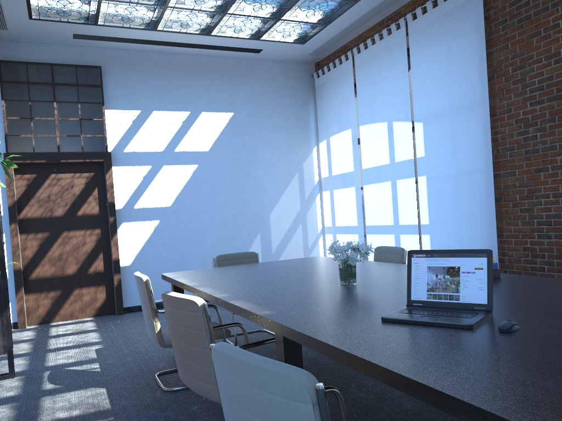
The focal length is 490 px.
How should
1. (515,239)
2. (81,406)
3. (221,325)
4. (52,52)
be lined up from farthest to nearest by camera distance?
(52,52) > (515,239) > (81,406) > (221,325)

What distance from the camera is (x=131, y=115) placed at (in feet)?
24.3

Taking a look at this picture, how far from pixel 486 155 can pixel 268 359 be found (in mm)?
4772

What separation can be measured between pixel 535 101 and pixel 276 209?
453 centimetres

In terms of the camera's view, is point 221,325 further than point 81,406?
No

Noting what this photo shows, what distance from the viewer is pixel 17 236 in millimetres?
6706

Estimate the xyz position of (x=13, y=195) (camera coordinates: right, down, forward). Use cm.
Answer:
(-368, -47, 669)

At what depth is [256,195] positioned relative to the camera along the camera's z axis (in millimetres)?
8251

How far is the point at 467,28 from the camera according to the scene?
5.41 metres

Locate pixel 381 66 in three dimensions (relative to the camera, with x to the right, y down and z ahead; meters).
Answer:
(1.41, -2.32, 6.87)

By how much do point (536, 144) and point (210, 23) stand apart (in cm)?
444

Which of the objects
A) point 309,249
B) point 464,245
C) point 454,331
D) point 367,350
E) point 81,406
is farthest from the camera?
point 309,249

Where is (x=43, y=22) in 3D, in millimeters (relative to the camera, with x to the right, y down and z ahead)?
(-3042, -2665, 6233)

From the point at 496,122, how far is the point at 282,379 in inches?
193

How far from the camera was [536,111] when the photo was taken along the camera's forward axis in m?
4.80

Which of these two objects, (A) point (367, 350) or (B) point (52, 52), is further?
(B) point (52, 52)

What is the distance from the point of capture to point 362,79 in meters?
7.30

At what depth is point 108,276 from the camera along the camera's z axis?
7328 millimetres

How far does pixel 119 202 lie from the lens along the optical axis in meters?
7.35

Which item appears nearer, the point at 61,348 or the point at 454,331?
the point at 454,331

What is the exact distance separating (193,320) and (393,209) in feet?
16.0

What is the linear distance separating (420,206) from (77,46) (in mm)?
5406

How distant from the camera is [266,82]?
8.34 metres
